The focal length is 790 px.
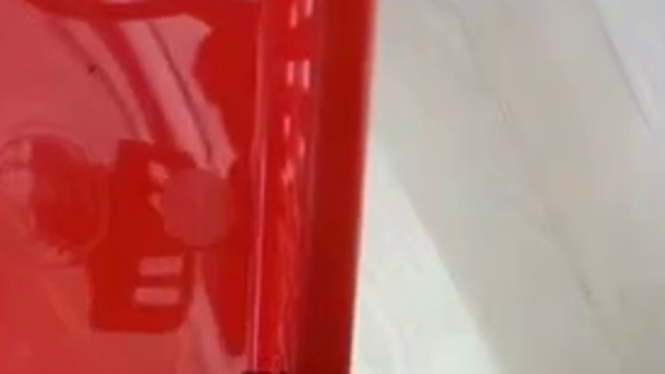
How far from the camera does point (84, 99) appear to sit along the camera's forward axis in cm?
19.1

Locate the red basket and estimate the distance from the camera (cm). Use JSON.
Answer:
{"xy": [306, 316], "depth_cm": 7.9}

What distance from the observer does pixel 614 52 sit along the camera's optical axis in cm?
34.1

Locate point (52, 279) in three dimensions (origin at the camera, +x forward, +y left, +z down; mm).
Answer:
(195, 73, 24)

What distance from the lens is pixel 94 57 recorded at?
0.190 m

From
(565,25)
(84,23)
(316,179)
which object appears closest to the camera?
(316,179)

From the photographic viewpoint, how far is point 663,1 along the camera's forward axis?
0.337 metres

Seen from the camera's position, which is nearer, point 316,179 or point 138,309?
point 316,179

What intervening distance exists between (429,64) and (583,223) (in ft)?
0.319

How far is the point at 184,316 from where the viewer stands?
19.8cm

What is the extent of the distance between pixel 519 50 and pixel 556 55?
15mm

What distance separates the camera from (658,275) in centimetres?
36.7

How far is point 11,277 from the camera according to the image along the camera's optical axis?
194 millimetres

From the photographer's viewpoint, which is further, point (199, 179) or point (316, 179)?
point (199, 179)

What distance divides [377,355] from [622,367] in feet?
0.366

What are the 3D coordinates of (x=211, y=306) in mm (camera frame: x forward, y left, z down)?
(198, 31, 31)

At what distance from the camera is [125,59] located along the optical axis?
0.627ft

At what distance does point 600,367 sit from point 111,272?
261 millimetres
